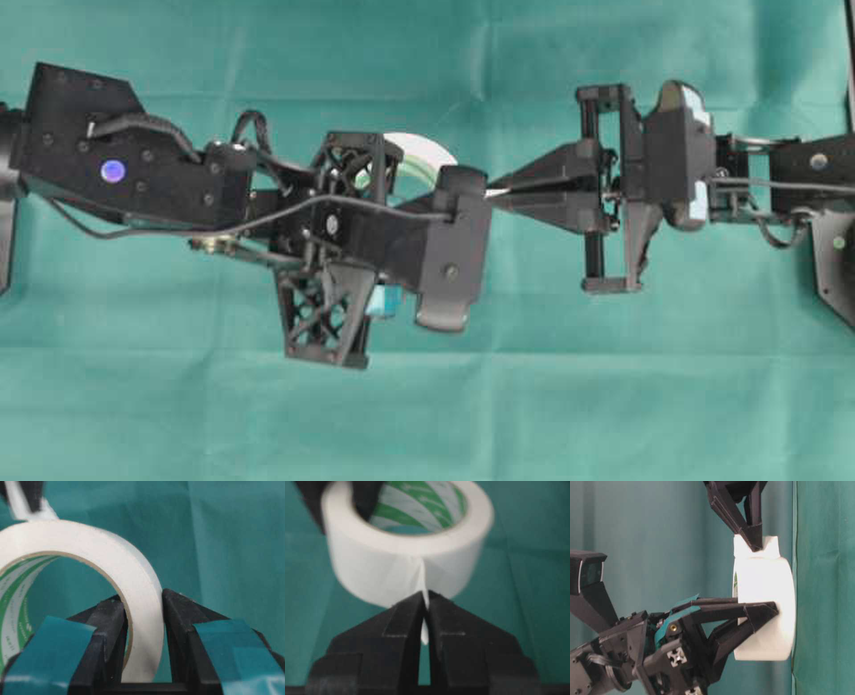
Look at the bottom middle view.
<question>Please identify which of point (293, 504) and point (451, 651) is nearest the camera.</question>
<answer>Point (451, 651)</answer>
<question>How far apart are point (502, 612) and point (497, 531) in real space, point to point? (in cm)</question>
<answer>About 19.6 centimeters</answer>
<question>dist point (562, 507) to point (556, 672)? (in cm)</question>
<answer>About 40.0 centimeters</answer>
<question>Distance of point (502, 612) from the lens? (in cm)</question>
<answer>About 37.9 centimeters</answer>
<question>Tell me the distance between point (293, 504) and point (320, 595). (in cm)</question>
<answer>About 24.3 centimeters</answer>
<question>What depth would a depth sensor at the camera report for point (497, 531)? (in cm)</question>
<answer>About 51.9 centimeters</answer>
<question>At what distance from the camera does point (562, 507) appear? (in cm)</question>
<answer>About 59.0 centimeters</answer>
